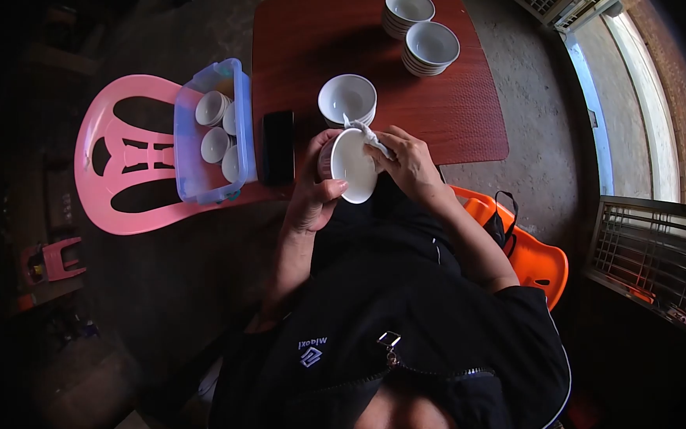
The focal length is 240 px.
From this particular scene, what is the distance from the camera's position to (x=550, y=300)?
469 mm

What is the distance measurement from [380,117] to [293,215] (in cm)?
30.8

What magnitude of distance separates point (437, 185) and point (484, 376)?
0.784ft

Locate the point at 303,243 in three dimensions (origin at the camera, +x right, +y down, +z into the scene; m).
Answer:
(-0.057, 0.041, 0.339)

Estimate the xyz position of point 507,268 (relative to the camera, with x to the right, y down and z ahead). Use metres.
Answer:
(0.274, 0.090, 0.326)

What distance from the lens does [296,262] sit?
0.347 m

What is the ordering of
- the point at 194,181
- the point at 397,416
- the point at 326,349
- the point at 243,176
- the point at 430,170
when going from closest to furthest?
the point at 397,416 < the point at 326,349 < the point at 430,170 < the point at 243,176 < the point at 194,181

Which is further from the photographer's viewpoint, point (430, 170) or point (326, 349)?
point (430, 170)

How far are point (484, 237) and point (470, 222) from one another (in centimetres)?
4.1

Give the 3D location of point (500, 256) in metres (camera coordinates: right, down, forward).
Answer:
(0.255, 0.069, 0.327)

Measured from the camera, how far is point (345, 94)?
39.8 centimetres

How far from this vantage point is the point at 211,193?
0.475 m

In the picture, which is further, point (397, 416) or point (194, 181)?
point (194, 181)

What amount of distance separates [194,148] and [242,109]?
21.3 centimetres

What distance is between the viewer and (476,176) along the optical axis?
950 millimetres

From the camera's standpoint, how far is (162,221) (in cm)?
47.6

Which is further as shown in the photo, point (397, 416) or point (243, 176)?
point (243, 176)

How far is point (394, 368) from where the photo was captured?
0.158 meters

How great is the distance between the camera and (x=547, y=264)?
52.6 centimetres

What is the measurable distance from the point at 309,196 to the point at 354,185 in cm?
8.8

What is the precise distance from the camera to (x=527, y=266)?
613 millimetres

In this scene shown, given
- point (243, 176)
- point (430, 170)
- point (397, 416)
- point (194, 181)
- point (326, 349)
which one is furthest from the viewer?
point (194, 181)

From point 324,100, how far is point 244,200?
34.4 centimetres
